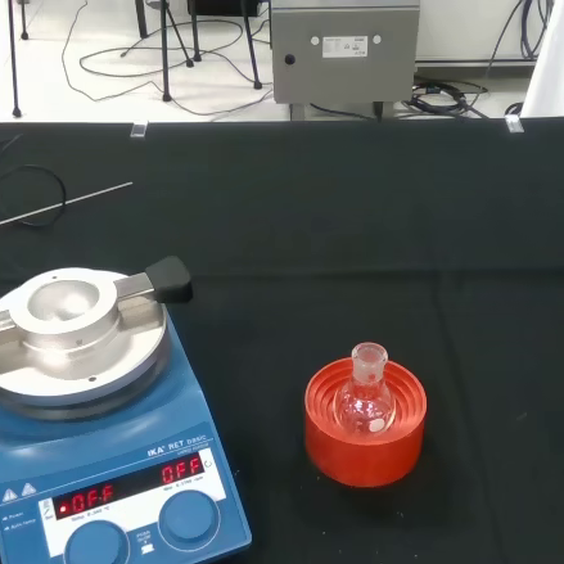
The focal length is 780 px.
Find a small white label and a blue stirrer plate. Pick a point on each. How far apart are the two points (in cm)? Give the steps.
Small white label: pixel (351, 46), depth ~ 229.0 cm
Blue stirrer plate: pixel (93, 437), depth ~ 57.4 cm
Gap in the image plane ~ 89.9 cm
Depth gap = 229.0 - 57.4 = 171.6 cm
Total distance = sqrt(gap in the image plane**2 + depth gap**2) = sqrt(89.9**2 + 171.6**2) = 193.7 cm
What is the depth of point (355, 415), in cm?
59.9
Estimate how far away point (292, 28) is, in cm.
225.0
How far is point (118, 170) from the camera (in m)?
0.962
